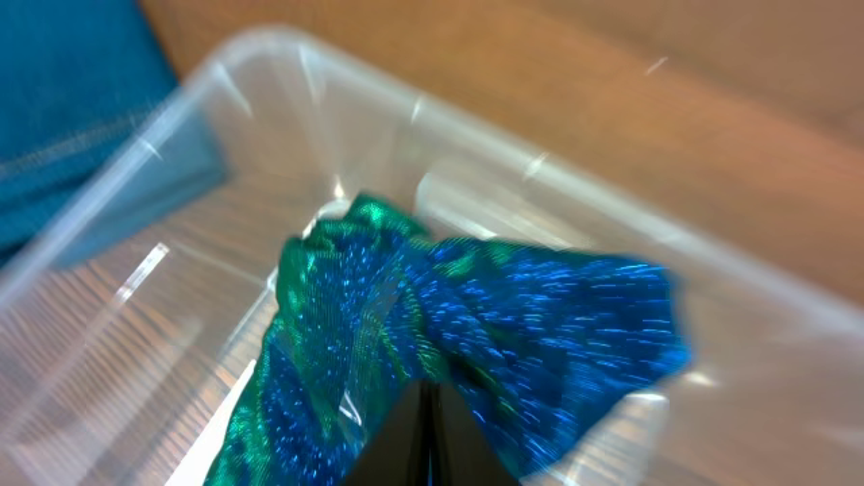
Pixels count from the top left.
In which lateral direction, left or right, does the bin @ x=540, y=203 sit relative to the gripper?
right
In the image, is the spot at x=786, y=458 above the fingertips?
no
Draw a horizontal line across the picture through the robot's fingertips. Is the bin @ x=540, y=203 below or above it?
above
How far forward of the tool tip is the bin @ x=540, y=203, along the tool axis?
9.4 centimeters
